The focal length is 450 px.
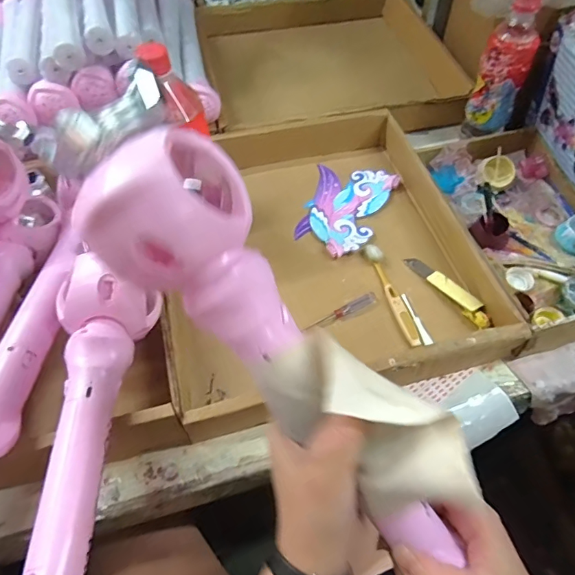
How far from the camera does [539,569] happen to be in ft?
3.138

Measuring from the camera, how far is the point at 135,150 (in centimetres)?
21.3

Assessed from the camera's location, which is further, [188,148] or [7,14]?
[7,14]

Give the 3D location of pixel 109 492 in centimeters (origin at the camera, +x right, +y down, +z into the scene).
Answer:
(-15.8, 18.3, 40.7)

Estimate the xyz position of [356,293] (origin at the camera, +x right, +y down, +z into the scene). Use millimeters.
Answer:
(79, 7, 513)

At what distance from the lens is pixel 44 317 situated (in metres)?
0.410

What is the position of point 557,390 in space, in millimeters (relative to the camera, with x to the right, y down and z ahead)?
(280, 107, 458)

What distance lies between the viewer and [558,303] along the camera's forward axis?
50.2cm

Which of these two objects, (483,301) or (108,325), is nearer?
(108,325)

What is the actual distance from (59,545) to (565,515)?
0.903 m

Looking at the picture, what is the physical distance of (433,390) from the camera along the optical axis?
459 millimetres

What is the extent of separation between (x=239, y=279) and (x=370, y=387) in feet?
0.316

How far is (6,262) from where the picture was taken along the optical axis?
45.9 cm

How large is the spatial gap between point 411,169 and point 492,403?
0.311 metres

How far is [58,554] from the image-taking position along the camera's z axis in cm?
29.8

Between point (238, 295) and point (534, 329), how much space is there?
1.079 ft

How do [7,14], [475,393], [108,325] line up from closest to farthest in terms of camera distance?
1. [108,325]
2. [475,393]
3. [7,14]

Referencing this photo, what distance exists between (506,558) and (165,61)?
1.570ft

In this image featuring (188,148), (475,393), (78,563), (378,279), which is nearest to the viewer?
(188,148)

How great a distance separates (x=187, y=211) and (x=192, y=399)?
0.275 metres

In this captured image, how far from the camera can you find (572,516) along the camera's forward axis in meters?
0.833

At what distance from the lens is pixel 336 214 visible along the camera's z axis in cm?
58.8

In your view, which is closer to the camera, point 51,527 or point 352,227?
point 51,527
